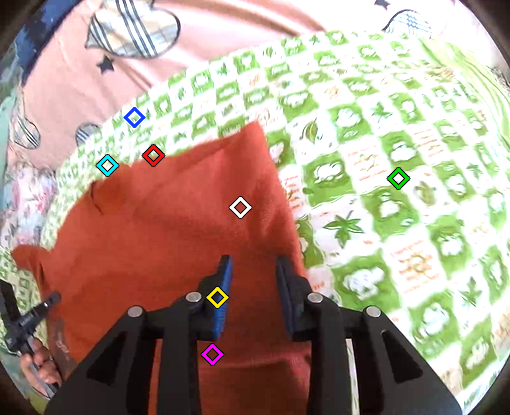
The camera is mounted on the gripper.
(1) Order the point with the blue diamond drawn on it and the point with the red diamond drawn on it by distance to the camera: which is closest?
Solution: point with the red diamond drawn on it
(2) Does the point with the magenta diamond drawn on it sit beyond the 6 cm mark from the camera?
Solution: Yes.
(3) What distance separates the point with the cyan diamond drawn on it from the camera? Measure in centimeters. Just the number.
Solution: 29.6
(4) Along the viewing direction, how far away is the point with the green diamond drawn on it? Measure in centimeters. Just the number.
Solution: 13.0
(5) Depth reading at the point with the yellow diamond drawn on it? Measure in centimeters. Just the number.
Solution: 8.2
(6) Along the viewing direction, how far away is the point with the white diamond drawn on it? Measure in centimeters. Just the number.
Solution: 15.5
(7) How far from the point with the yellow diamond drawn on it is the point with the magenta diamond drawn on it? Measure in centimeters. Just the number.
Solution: 6.6
